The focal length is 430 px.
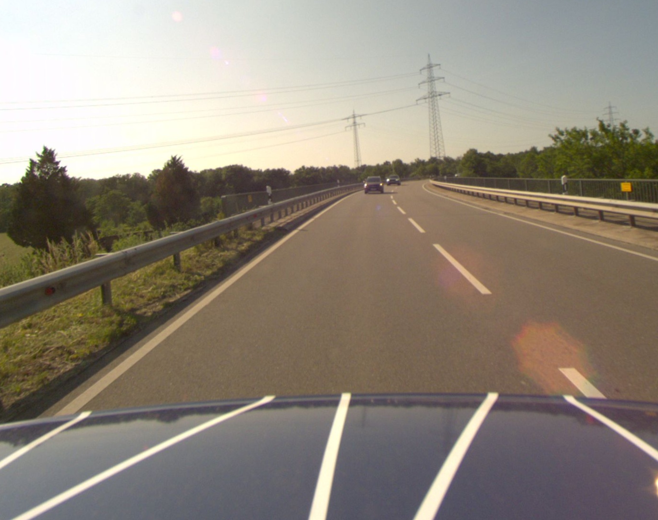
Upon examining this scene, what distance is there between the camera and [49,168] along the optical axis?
52578 mm

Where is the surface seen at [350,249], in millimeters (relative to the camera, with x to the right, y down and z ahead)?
(486, -240, 9761)

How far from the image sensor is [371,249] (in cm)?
976

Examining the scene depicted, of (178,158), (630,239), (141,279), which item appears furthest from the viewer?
(178,158)

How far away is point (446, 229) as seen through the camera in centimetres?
1279

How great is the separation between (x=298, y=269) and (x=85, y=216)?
56.0 metres

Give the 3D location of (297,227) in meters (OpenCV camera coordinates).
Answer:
(-1.01, -1.07, 14.02)

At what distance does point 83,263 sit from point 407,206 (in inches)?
646

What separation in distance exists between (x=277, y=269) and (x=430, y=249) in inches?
136

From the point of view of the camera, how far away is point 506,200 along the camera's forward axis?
21.0 m

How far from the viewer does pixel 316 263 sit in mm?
8445

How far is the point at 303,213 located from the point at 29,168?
49730 millimetres

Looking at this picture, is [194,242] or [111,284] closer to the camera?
[111,284]

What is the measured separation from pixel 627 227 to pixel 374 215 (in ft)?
30.8

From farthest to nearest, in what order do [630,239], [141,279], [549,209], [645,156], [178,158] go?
[178,158] > [645,156] > [549,209] > [630,239] > [141,279]

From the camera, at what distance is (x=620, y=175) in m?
25.6

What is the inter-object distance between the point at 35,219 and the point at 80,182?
6.96 metres

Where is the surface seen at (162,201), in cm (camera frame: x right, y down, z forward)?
(-2376, -840, 6274)

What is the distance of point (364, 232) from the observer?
1273cm

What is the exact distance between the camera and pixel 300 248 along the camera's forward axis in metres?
10.1

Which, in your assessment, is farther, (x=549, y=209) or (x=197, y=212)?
(x=197, y=212)

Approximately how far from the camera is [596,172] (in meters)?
28.1
